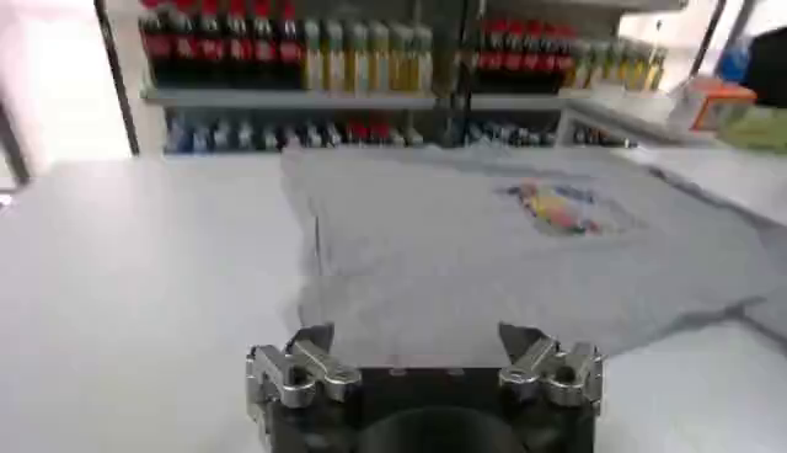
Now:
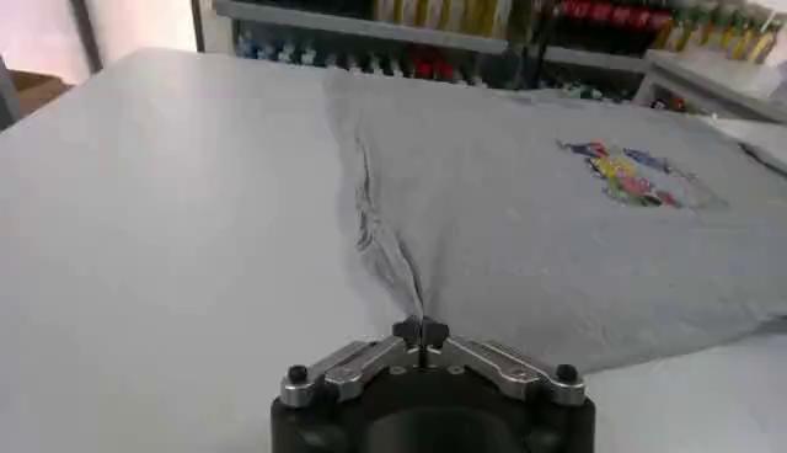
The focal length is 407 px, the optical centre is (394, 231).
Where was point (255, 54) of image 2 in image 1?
[191, 138]
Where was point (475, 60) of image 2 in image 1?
[407, 114]
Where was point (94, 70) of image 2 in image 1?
[21, 179]
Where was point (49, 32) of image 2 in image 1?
out of view
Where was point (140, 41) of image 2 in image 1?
[69, 140]
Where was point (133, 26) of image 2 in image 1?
[60, 127]
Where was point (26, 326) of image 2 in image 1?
out of view
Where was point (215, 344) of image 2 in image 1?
out of view
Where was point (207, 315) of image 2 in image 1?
out of view
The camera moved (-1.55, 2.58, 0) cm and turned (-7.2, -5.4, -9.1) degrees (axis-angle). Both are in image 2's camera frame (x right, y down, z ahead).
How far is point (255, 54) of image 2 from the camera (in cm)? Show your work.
Same point in image 1: (191, 138)
Lens distortion: small
With the camera's turn undone = (191, 138) rotated by (7.2, 5.4, 9.1) degrees = (251, 59)
Shift in y = 59 - 54 = 5 px, too small to triangulate
Estimated depth ≈ 125.0 cm
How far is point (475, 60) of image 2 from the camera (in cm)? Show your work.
Same point in image 1: (407, 114)
Lens distortion: small
With the camera's turn undone = (407, 114) rotated by (7.2, 5.4, 9.1) degrees = (471, 62)
Shift in x = 471 - 475 = -4 px, too small to triangulate
Estimated depth ≈ 135.0 cm
